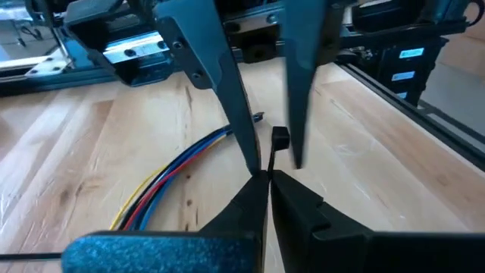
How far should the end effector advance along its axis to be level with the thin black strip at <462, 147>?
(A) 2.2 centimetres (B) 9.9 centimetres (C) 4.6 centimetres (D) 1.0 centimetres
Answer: B
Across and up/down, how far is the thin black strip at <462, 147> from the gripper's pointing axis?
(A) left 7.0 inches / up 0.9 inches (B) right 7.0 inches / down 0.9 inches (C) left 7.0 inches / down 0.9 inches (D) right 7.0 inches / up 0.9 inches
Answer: B
